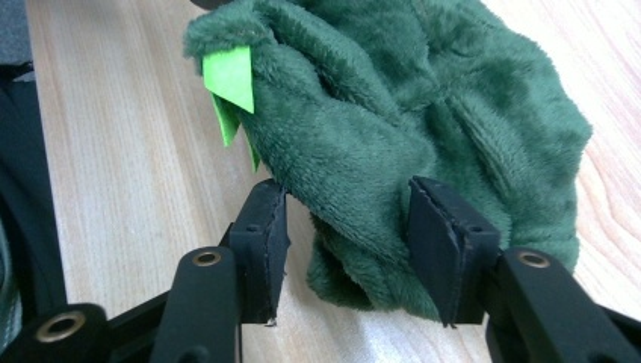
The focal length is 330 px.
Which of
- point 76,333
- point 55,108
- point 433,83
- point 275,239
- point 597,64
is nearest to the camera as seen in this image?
point 76,333

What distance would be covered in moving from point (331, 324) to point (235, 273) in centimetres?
8.3

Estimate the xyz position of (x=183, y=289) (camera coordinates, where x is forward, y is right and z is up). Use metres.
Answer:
(0.058, -0.024, -0.019)

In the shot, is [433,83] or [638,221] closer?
[433,83]

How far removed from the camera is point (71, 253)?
130 mm

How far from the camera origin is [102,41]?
171 millimetres

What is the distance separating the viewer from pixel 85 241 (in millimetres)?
133

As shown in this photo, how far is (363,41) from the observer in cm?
13.2

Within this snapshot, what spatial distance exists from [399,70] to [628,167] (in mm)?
161

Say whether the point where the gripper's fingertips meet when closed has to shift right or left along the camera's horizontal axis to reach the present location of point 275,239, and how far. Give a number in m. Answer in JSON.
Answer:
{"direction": "left", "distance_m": 0.019}

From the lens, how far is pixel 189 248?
13.7 cm

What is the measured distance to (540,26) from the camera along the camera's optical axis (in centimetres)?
22.3

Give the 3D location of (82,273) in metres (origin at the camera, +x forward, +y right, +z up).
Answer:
(0.128, -0.093, -0.036)

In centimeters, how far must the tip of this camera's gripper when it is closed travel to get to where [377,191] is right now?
1.5

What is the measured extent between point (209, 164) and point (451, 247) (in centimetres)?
11.6

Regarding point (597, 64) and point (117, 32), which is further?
point (597, 64)

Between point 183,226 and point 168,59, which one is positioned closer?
point 183,226

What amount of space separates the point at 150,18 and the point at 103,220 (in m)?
0.115

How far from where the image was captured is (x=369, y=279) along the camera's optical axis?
107mm

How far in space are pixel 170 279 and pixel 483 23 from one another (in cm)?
16.2

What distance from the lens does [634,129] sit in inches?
7.79

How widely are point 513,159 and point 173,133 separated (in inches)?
5.67

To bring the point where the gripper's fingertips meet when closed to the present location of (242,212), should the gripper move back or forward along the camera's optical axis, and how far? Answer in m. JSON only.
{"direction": "back", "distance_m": 0.034}

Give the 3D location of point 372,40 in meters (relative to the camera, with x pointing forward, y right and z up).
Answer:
(0.130, 0.021, 0.056)

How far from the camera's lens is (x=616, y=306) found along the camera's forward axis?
0.153 meters

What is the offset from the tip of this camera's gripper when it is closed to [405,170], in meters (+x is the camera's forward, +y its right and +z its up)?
(-0.011, 0.018, 0.010)

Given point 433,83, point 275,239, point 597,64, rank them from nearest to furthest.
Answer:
1. point 275,239
2. point 433,83
3. point 597,64
